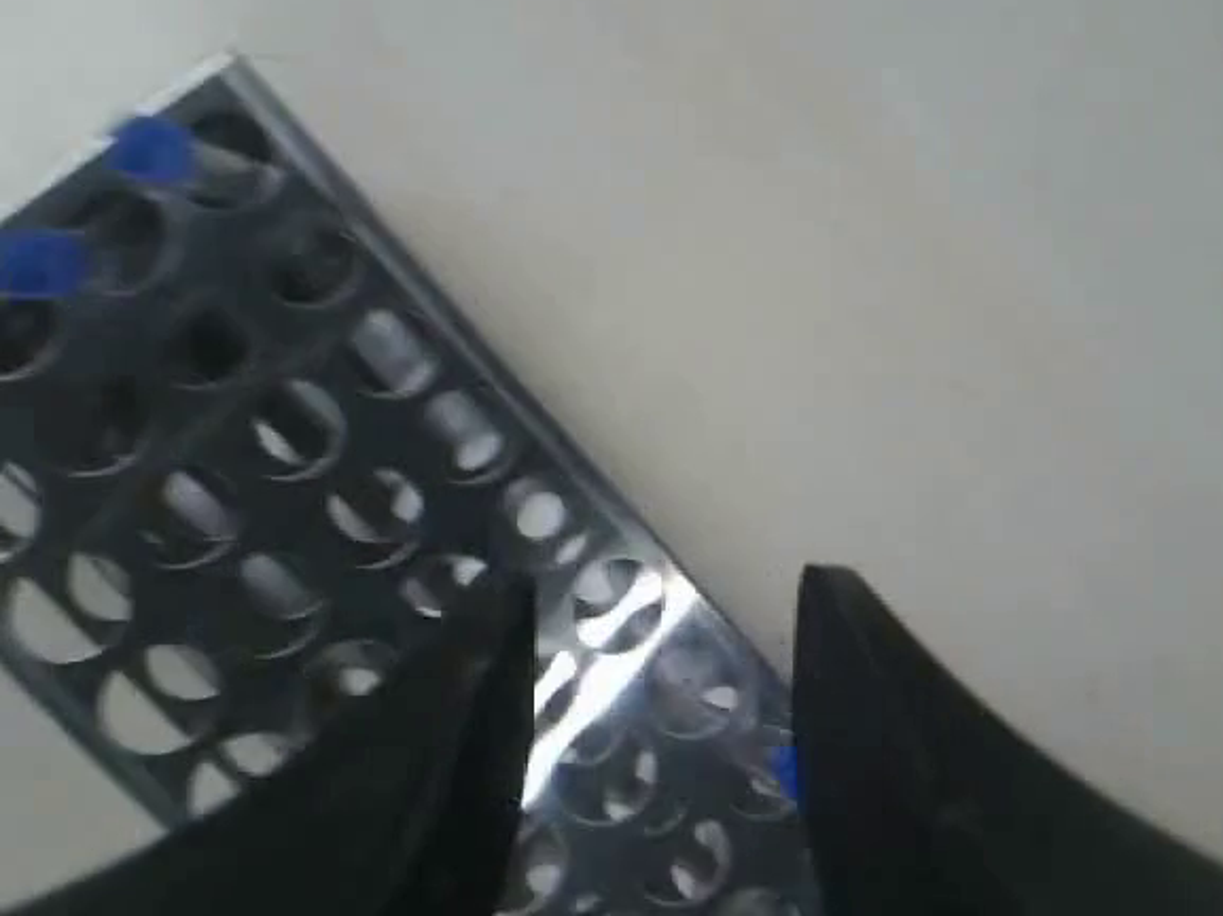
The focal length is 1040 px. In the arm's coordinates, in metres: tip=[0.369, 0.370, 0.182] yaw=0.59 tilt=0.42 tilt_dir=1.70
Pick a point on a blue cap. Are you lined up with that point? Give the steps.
Blue cap: pixel (153, 147)
Spot straight below the gripper: (564, 516)
Offset right in the picture ~ -0.083 m
Offset up in the picture ~ 0.075 m
Picture right, in the arm's axes = (cos(yaw), sin(yaw)) = (cos(0.59), sin(0.59)) = (0.831, 0.556)
Picture up, in the arm's axes = (-sin(yaw), cos(yaw)) = (-0.556, 0.831)
Move = offset right * picture right + offset up * picture up = -0.083 * (0.831, 0.556) + 0.075 * (-0.556, 0.831) = (-0.111, 0.016) m
Target = tip + move = (0.369, 0.370) + (-0.111, 0.016) = (0.258, 0.386) m
Length of the move = sqrt((-0.111)**2 + 0.016**2) = 0.112 m
Lined up (within 0.02 m)? 0.112 >= 0.02, so no
